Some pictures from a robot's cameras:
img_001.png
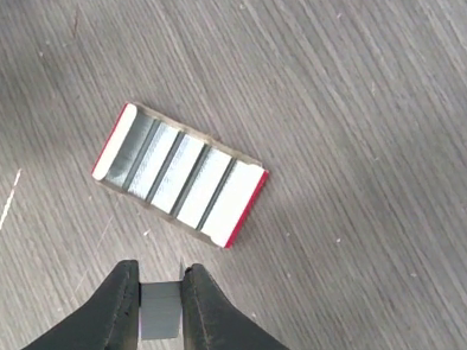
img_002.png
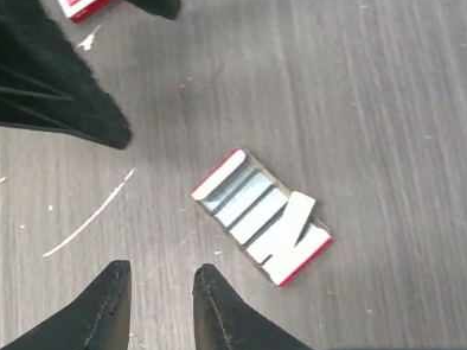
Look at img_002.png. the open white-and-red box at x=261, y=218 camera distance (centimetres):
28
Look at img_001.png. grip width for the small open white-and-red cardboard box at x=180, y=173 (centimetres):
4
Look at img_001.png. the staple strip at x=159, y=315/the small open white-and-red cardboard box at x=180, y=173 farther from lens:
small open white-and-red cardboard box
